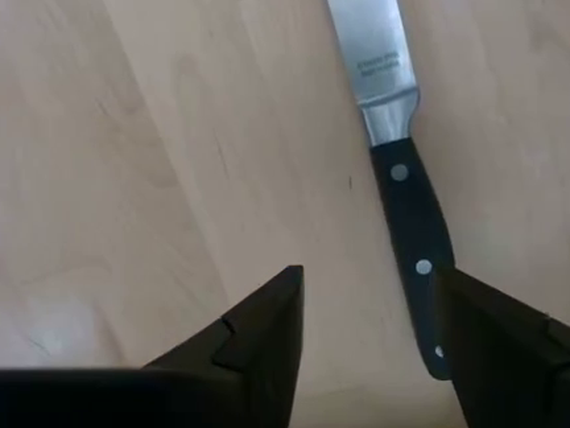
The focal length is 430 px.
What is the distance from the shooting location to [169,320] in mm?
200

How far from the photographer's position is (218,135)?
16.9 cm

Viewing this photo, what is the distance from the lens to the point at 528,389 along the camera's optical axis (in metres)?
0.06

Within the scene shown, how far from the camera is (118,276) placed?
0.648ft

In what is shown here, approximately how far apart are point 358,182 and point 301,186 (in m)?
0.02

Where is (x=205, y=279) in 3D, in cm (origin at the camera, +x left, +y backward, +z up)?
(3.4, -19.0, -2.9)

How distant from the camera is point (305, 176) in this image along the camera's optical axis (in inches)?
6.60

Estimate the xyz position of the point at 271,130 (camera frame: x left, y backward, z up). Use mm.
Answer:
(5, -164, 32)

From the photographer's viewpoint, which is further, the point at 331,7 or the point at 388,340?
the point at 388,340

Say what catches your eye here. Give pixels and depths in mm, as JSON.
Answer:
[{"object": "black-handled knife", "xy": [409, 219], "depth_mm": 152}]

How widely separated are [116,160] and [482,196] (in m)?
0.15

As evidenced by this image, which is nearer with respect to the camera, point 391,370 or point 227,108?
point 227,108

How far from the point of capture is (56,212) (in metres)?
0.19

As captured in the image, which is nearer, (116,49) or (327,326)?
(116,49)

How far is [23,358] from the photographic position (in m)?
0.22

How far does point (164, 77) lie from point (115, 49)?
0.02m

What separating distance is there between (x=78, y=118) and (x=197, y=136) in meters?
0.05

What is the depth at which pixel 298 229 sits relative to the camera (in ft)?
0.57
